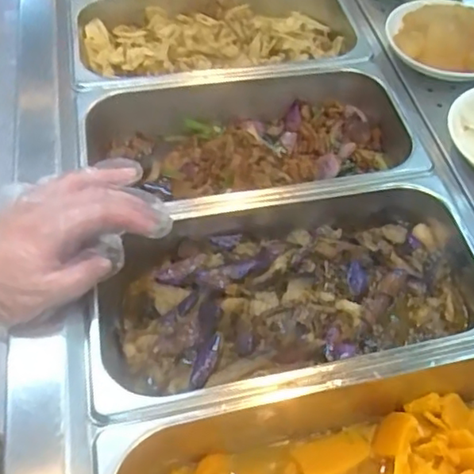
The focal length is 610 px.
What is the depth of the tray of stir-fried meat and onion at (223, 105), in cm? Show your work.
Endpoints: (85, 161), (410, 125)
True size ≈ 32.8 cm
Apparent size = √((410 − 85)² + (161 − 125)²) = 327 px
Distance from the camera = focal length × true size ÷ apparent size = 610 × 32.8 ÷ 327 = 61.2 cm
